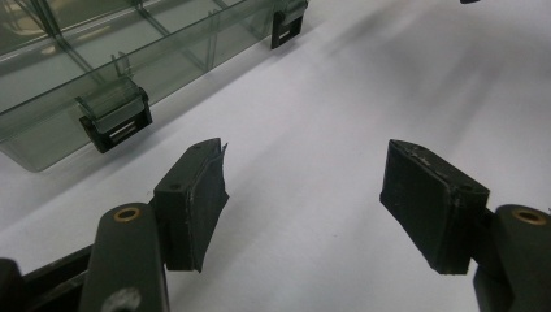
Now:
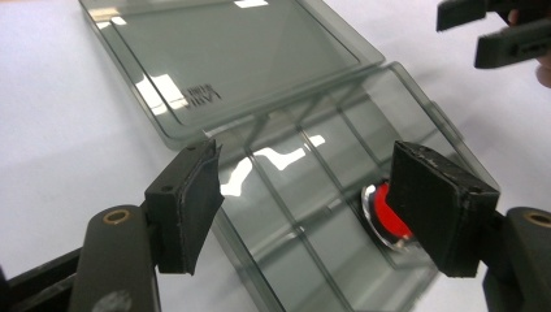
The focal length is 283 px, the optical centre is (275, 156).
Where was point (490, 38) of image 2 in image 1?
moved
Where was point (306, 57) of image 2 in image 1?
out of view
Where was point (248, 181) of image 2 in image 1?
out of view
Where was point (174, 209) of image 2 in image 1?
on the gripper
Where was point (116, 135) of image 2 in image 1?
out of view
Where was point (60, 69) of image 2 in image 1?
out of view
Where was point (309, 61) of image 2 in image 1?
out of view
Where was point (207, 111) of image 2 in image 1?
out of view
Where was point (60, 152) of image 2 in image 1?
out of view
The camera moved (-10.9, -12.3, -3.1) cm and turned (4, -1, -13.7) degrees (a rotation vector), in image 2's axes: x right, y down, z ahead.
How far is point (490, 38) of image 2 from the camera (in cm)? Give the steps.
Same point in image 1: it moved, so can't triangulate
Depth by eye ≈ 18.3 cm
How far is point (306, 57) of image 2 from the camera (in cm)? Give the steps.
Same point in image 1: out of view, so can't triangulate
Depth by eye ≈ 26.1 cm
